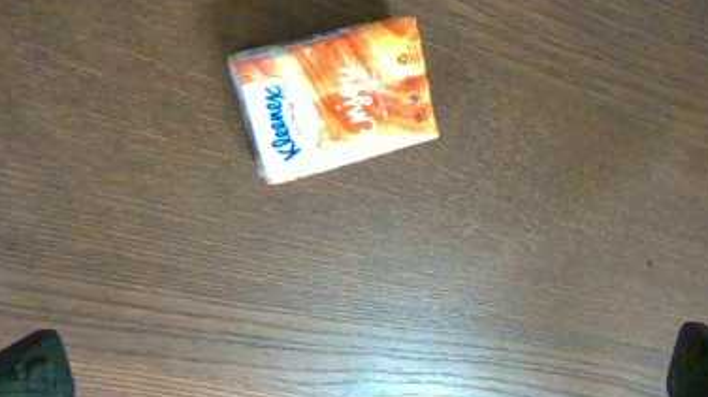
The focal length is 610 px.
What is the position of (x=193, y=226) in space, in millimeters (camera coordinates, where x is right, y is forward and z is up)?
(-69, 268, -12)

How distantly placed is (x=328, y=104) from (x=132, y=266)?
0.110 meters

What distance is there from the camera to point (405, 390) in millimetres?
312

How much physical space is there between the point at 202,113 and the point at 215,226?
0.162ft

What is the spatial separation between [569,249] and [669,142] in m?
0.078

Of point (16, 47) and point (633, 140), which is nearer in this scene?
point (16, 47)

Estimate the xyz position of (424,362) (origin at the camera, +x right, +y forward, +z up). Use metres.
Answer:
(0.035, 0.311, -0.081)

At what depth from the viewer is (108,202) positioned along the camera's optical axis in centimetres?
25.7

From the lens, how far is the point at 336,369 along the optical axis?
0.985ft

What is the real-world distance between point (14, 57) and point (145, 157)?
0.062m

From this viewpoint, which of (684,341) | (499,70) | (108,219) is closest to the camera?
(684,341)

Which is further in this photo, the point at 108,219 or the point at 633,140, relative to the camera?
the point at 633,140

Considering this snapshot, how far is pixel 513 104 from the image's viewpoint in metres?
0.289

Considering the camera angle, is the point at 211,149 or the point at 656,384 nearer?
the point at 211,149

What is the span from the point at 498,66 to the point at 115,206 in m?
0.181

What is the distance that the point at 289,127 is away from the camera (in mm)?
237

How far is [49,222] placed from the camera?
0.254m

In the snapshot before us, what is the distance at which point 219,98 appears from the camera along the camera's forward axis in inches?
10.12

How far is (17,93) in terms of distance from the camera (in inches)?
9.41

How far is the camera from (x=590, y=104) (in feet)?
0.981

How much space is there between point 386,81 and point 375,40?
17 mm

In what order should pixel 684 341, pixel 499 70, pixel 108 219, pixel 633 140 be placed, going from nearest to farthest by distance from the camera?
pixel 684 341 → pixel 108 219 → pixel 499 70 → pixel 633 140

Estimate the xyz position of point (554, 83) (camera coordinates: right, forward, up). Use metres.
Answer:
(0.098, 0.292, 0.056)
